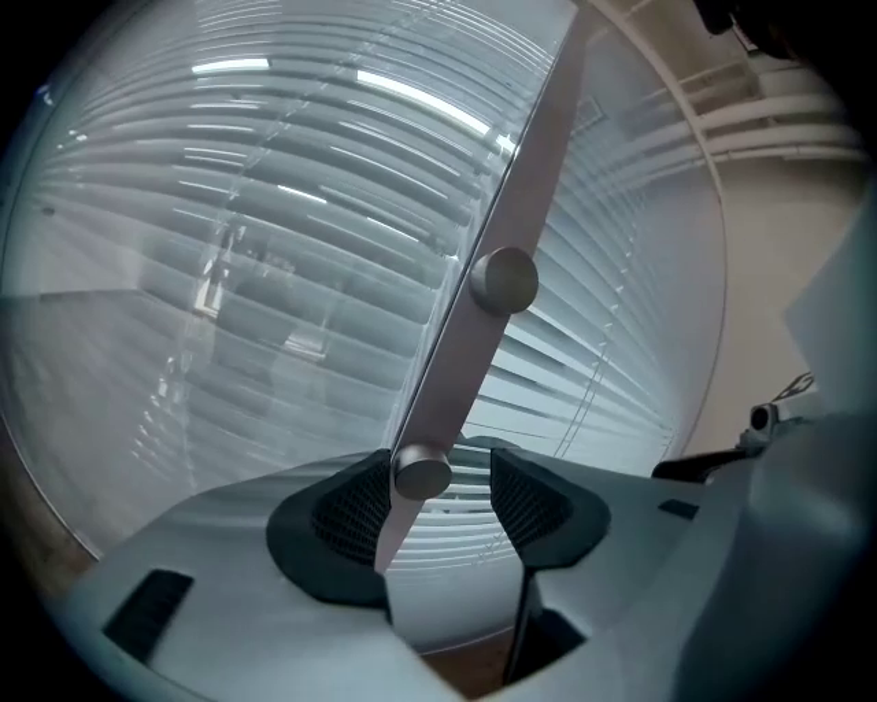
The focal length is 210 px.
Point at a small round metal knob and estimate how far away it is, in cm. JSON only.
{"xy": [503, 279], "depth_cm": 9.4}
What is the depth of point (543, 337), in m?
0.177
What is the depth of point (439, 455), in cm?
9.8
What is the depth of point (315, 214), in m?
0.101
